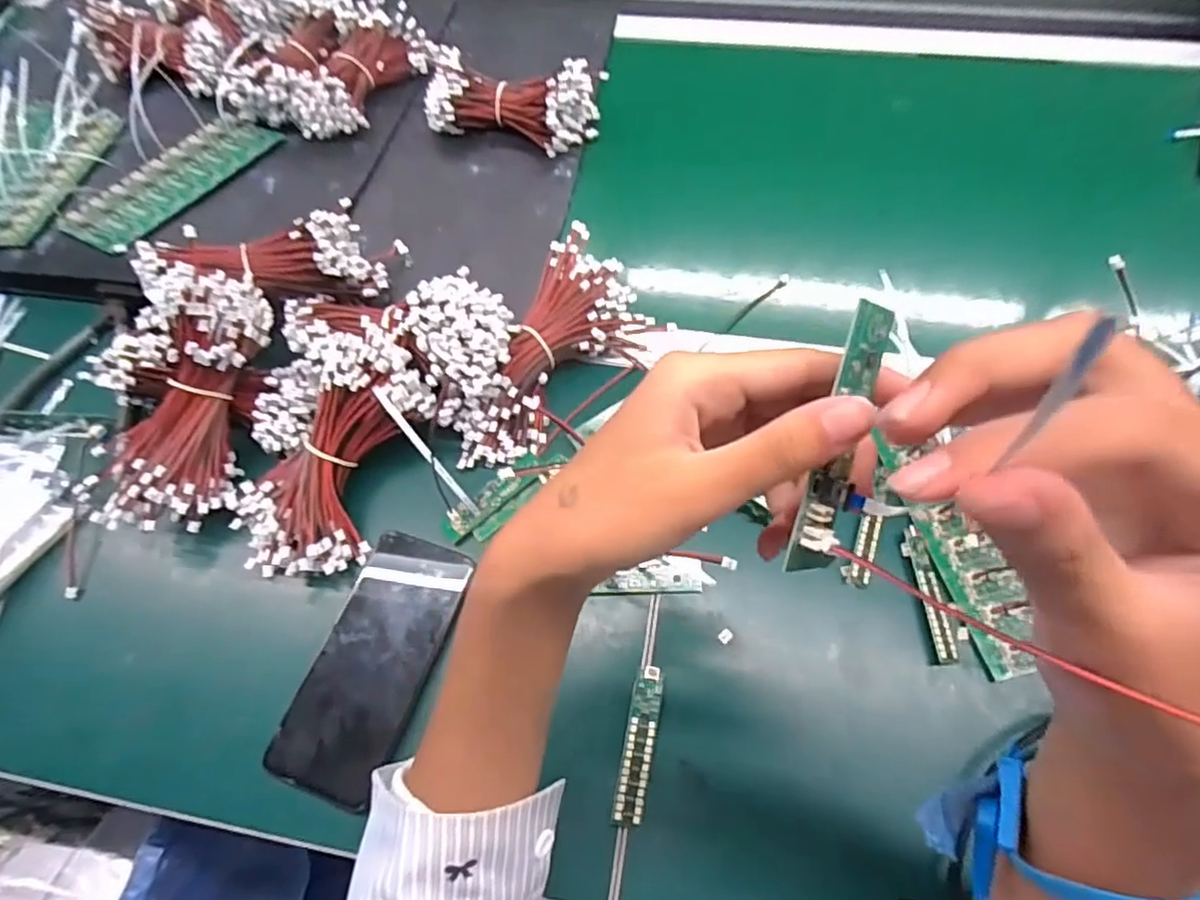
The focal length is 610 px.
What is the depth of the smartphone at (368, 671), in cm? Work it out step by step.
Opposite edges: (440, 544), (309, 792)
Actual size across the view: about 17.7 cm
Size in the image = sqrt((440 - 309)^2 + (792 - 544)^2) = 280 px
Depth = focal length * actual size / size in the image = 610 * 17.7 / 280 = 38.6 cm
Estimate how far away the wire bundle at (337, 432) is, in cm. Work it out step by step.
Opposite edges: (388, 309), (294, 576)
Actual size across the view: about 19.5 cm
Size in the image = sqrt((388 - 294)^2 + (576 - 309)^2) = 283 px
Depth = focal length * actual size / size in the image = 610 * 19.5 / 283 = 42.0 cm
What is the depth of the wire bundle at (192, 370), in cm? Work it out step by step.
Opposite edges: (202, 271), (141, 529)
Actual size across the view: about 18.5 cm
Size in the image = sqrt((202 - 141)^2 + (529 - 271)^2) = 265 px
Depth = focal length * actual size / size in the image = 610 * 18.5 / 265 = 42.6 cm
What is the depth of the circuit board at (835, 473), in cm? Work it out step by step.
Opposite edges: (880, 305), (804, 569)
Actual size across the view: about 8.2 cm
Size in the image = sqrt((880 - 804)^2 + (569 - 305)^2) = 275 px
Depth = focal length * actual size / size in the image = 610 * 8.2 / 275 = 18.2 cm
